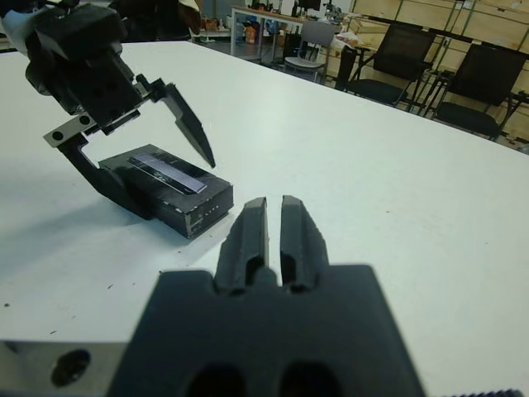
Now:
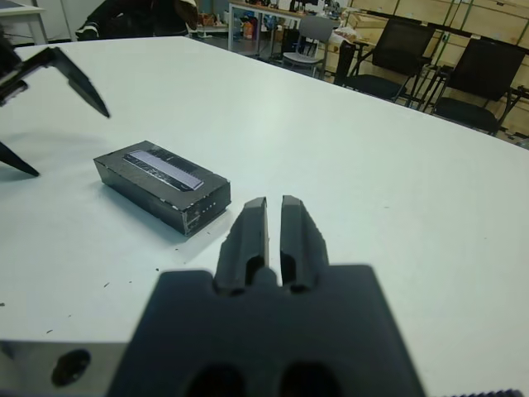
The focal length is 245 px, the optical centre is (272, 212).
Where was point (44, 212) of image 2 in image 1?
[48, 215]
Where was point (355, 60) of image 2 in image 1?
[357, 65]
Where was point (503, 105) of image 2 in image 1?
[504, 110]
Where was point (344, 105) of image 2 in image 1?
[345, 110]
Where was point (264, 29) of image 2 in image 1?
[266, 34]
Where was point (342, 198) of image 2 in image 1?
[343, 202]
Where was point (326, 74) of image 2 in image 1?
[328, 78]
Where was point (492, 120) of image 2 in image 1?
[493, 125]
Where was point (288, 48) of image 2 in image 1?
[290, 53]
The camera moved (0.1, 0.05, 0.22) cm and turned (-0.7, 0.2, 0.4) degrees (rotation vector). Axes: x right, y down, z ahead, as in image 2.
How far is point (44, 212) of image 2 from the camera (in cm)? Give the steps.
In image 1: (48, 215)
Lens distortion: small
With the camera's turn undone = (48, 215) rotated by (0.7, -0.2, -0.4) degrees = (46, 214)
Disparity in x = 46 − 44 = 2 px, too small to triangulate
Depth by eye ≈ 19.6 cm
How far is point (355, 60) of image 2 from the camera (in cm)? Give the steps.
In image 1: (357, 65)
Lens distortion: small
With the camera's turn undone = (357, 65) rotated by (0.7, -0.2, -0.4) degrees = (356, 60)
Disparity in x = 356 − 355 = 1 px, too small to triangulate
Depth by eye ≈ 235.3 cm
